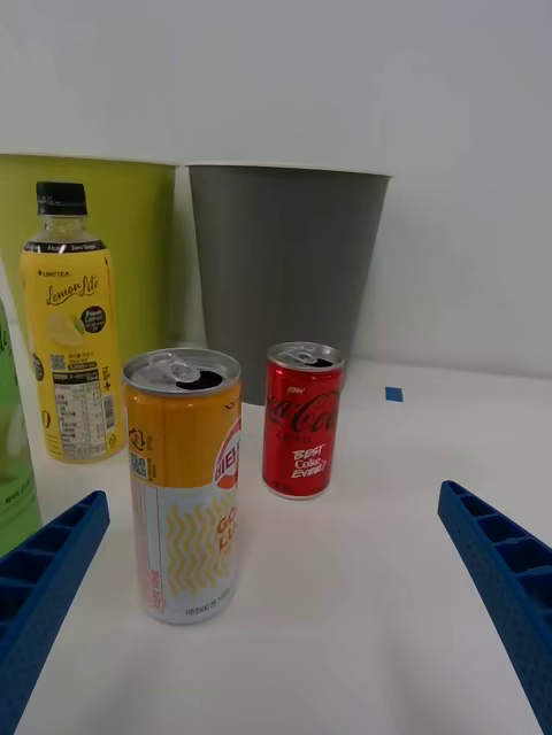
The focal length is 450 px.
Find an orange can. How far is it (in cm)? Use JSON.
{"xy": [185, 482], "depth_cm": 19.4}
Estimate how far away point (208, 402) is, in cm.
18.6
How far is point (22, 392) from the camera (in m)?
0.46
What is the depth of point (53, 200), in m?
0.29
